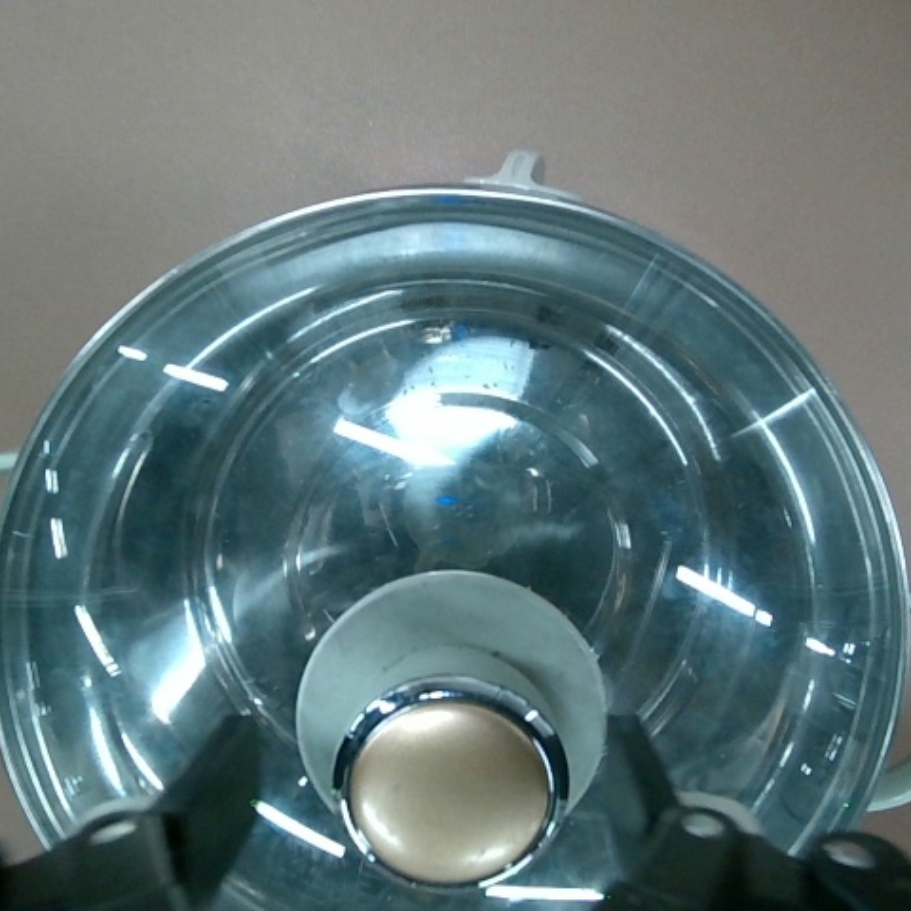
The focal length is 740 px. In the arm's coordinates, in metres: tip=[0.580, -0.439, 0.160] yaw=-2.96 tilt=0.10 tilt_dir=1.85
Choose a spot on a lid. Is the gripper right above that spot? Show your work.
Lid: at (437, 475)
Going straight down, the gripper lands at: (432, 741)
Gap right in the picture ≈ -0.001 m
Gap up in the picture ≈ 0.046 m
Picture right, in the arm's axes = (cos(yaw), sin(yaw)) = (cos(-2.96), sin(-2.96)) = (-0.984, -0.181)
Picture up, in the arm's axes = (-sin(yaw), cos(yaw)) = (0.181, -0.984)
Move = gap right · picture right + gap up · picture up = -0.001 · (-0.984, -0.181) + 0.046 · (0.181, -0.984) = (0.009, -0.045) m
New position = tip + move = (0.580, -0.439) + (0.009, -0.045) = (0.589, -0.484) m
Distance to move = √(0.009² + (-0.045)²) = 0.046 m
Lined up (within 0.02 m)? 0.046 ≥ 0.02, so no
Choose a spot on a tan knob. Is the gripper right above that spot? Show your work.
Tan knob: at (445, 807)
Going straight down, the gripper lands at: (432, 741)
Gap right in the picture ≈ 0.003 m
Gap up in the picture ≈ 0.002 m
Picture right, in the arm's axes = (cos(yaw), sin(yaw)) = (cos(-2.96), sin(-2.96)) = (-0.984, -0.181)
Picture up, in the arm's axes = (-sin(yaw), cos(yaw)) = (0.181, -0.984)
Move = gap right · picture right + gap up · picture up = 0.003 · (-0.984, -0.181) + 0.002 · (0.181, -0.984) = (-0.003, -0.003) m
New position = tip + move = (0.580, -0.439) + (-0.003, -0.003) = (0.577, -0.442) m
Distance to move = √((-0.003)² + (-0.003)²) = 0.004 m
Lined up (within 0.02 m)? 0.004 < 0.02, so yes
